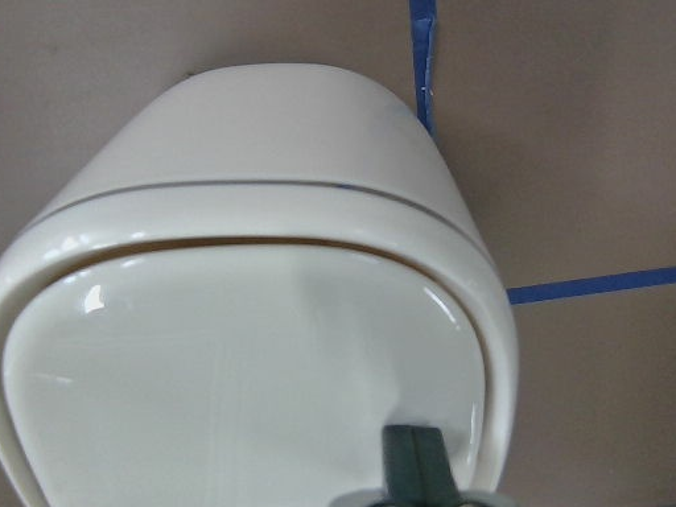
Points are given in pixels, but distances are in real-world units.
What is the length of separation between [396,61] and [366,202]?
0.433 feet

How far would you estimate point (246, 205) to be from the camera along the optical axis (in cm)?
11.8

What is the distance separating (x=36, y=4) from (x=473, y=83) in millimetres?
166

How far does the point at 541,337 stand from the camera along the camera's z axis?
1.020ft

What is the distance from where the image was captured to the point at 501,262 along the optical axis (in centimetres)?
28.7

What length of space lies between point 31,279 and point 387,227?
0.238 feet

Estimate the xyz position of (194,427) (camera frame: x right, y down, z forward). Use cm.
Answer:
(-3.3, 4.1, 14.6)

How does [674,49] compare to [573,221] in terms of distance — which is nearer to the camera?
[674,49]

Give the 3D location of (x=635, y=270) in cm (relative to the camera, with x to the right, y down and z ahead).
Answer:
(14.4, 0.8, 28.9)

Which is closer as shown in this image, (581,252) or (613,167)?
(613,167)

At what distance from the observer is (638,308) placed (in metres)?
0.302

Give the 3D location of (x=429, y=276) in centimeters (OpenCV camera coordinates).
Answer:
(1.9, 0.5, 12.7)

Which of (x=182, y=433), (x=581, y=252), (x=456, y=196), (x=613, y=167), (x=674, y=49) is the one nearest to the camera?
(x=182, y=433)

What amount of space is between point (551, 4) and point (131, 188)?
0.578ft

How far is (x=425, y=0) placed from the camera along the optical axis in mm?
223

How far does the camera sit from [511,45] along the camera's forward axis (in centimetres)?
23.2

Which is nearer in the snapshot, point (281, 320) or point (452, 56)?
point (281, 320)

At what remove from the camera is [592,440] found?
35.4 centimetres

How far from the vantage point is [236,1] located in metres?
0.224

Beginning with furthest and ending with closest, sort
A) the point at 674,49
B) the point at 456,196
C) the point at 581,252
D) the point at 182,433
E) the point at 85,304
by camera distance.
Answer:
the point at 581,252 → the point at 674,49 → the point at 456,196 → the point at 182,433 → the point at 85,304

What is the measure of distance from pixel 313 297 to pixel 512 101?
0.516ft

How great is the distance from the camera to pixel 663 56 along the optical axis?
23.4 cm

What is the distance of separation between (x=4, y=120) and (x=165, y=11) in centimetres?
8.2
